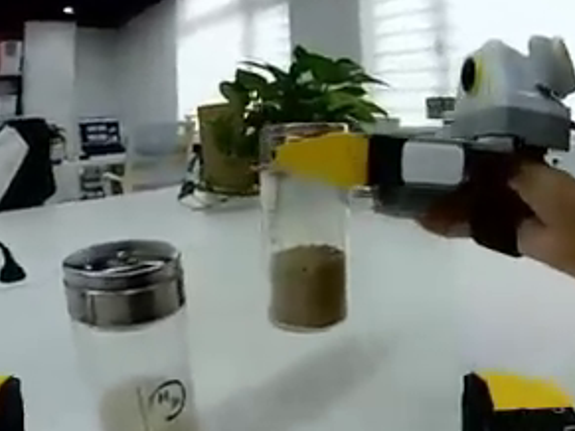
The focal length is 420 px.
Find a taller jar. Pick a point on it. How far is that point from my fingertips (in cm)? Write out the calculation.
Where the fingertips would meet: pixel (237, 359), depth: about 12.4 cm
Taller jar: pixel (305, 212), depth: about 23.1 cm
Forward = object depth - fingertip depth = 23.1 - 12.4 = 10.7 cm
Right of the fingertips: about 3.6 cm
Down from the fingertips: about -4.3 cm
Straight-line distance = sqrt(forward^2 + right^2 + down^2) = sqrt(10.7^2 + 3.6^2 + (-4.3)^2) = 12.1 cm
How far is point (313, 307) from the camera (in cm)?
23.9
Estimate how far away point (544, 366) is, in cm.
24.6
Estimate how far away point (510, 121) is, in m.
0.198
